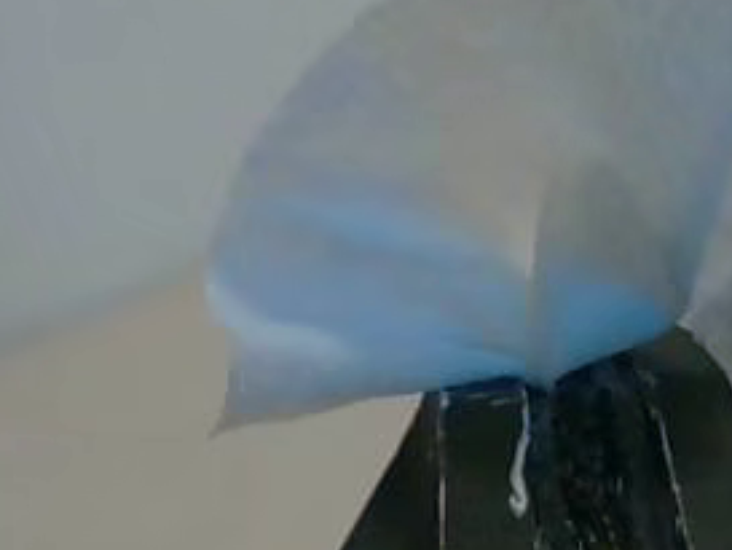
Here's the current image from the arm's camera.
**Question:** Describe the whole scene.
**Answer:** A thin, pale blue, slightly see-through sheet, like tissue or plastic film, fans out above a dark gripper at the bottom right. Behind it are a plain beige area at the lower left and a grey area above. The picture is soft and blurry.

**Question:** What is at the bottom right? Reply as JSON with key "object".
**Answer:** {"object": "dark gripper"}

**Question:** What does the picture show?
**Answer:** A blurry close-up shows a thin, pale blue sheet bunched at the tip of a dark gripper against a plain beige and grey background.

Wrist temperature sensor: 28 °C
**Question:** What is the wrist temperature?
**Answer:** The wrist temperature is 28 °C.

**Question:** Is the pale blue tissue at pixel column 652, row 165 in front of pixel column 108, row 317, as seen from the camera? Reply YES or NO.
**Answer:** YES

